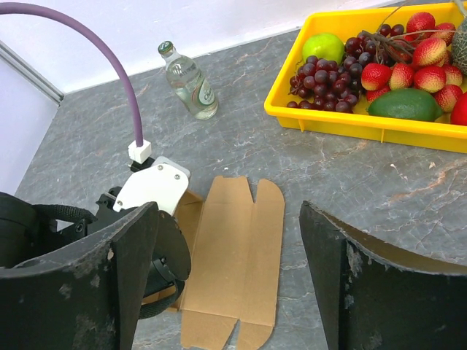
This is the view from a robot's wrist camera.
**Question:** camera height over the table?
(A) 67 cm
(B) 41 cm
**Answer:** B

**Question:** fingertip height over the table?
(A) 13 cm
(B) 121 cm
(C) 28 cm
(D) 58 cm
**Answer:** C

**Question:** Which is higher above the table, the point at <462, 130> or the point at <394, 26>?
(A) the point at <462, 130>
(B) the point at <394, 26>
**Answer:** A

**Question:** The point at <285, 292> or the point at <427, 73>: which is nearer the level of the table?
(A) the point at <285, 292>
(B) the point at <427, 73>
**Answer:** A

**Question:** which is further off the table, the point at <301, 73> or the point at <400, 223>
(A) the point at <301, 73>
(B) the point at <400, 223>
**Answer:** A

